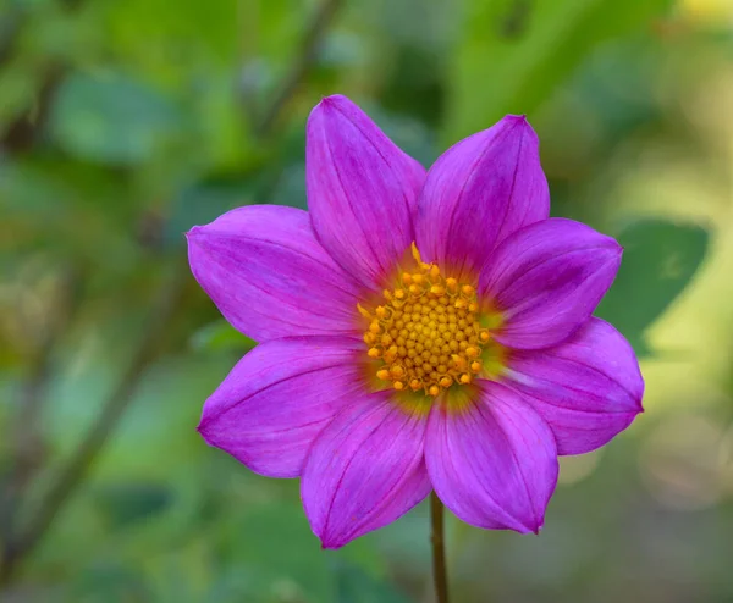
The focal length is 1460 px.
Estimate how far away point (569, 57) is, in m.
0.279
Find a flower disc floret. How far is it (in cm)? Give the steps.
Pixel: (426, 332)
Edge pixels: (425, 393), (430, 264)
Size in pixels = sqrt((430 - 425)^2 + (393 - 264)^2) = 129 px
Actual size ≈ 2.1 cm
Distance from the camera = focal length * actual size / size in pixels = 1460 * 2.1 / 129 = 23.8 cm
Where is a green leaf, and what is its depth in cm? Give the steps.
Pixel: (651, 275)
Edge pixels: (619, 330), (681, 225)
Size in pixels = sqrt((681 - 619)^2 + (330 - 225)^2) = 122 px
Actual size ≈ 2.1 cm
Distance from the camera = focal length * actual size / size in pixels = 1460 * 2.1 / 122 = 25.1 cm
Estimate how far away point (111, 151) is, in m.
0.338
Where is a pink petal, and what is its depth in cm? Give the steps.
Pixel: (359, 189)
Edge pixels: (335, 97), (381, 285)
Size in pixels = sqrt((381 - 335)^2 + (285 - 97)^2) = 194 px
Actual size ≈ 3.0 cm
Distance from the camera = focal length * actual size / size in pixels = 1460 * 3.0 / 194 = 22.6 cm
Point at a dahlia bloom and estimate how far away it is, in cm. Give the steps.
Pixel: (415, 331)
Edge pixels: (188, 239), (632, 419)
Size in pixels = sqrt((632 - 188)^2 + (419 - 239)^2) = 479 px
Actual size ≈ 7.3 cm
Distance from the camera = focal length * actual size / size in pixels = 1460 * 7.3 / 479 = 22.3 cm
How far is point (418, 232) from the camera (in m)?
0.227
